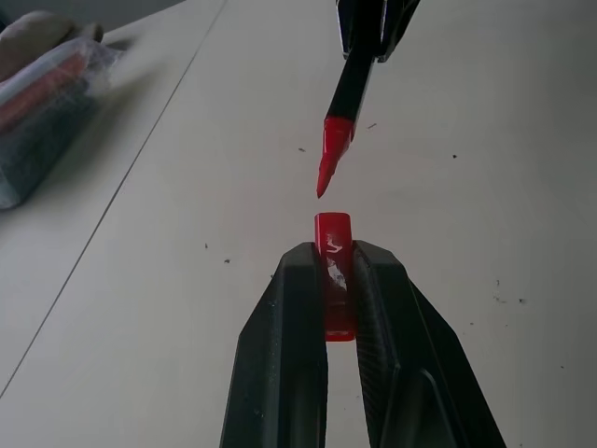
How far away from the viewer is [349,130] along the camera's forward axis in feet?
0.37

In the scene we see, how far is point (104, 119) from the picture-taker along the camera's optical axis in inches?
13.64

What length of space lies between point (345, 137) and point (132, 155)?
0.23 meters

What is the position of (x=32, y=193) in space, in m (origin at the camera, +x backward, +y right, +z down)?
(-0.301, -0.221, -0.026)

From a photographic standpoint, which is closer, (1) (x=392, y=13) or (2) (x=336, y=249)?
(2) (x=336, y=249)

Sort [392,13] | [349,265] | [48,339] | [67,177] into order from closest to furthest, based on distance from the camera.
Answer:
[349,265], [392,13], [48,339], [67,177]

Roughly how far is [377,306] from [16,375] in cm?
20.1

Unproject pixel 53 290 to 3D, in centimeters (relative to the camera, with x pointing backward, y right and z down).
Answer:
(-21.3, -14.4, 3.8)

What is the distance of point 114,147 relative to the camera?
30.5cm

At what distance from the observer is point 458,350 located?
63 mm

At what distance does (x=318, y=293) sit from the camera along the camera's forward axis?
7.0cm

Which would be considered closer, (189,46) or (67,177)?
(67,177)

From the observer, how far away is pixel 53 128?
330 millimetres

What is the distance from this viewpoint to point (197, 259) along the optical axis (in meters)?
0.19

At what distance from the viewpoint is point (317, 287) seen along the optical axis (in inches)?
2.81

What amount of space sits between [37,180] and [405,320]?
0.35m

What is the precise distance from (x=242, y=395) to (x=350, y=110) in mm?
90

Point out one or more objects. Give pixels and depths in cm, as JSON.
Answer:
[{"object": "small red cap", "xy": [335, 271], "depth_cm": 9.0}]
